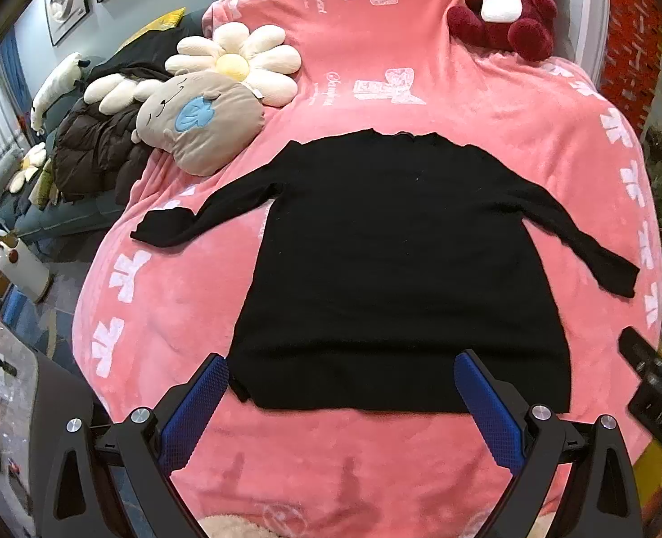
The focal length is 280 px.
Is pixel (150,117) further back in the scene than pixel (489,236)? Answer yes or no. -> yes
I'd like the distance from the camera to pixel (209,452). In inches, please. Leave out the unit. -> 9.6
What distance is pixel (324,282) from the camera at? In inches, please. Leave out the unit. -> 12.7
